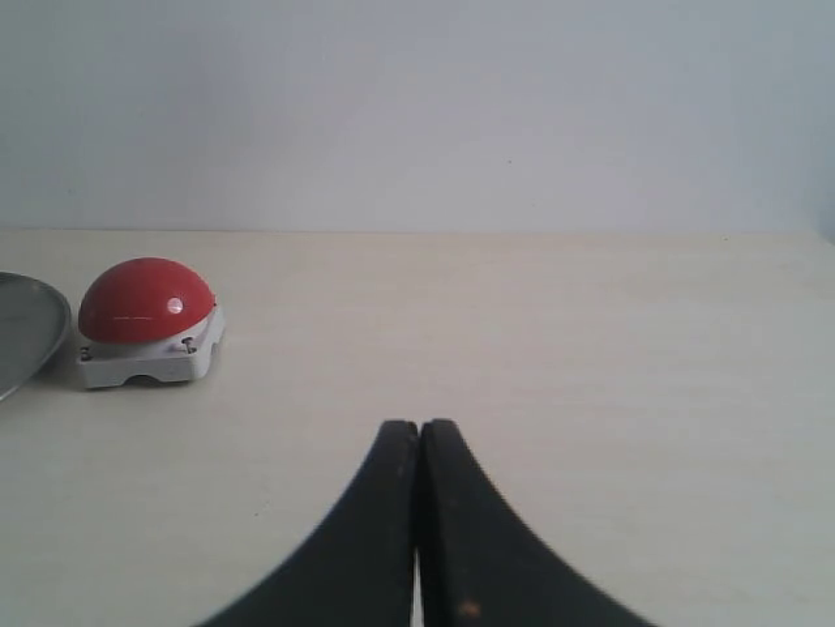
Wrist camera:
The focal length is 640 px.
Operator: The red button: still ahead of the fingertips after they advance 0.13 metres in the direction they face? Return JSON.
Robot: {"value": true}
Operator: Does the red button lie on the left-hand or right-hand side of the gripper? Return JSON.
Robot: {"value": "left"}
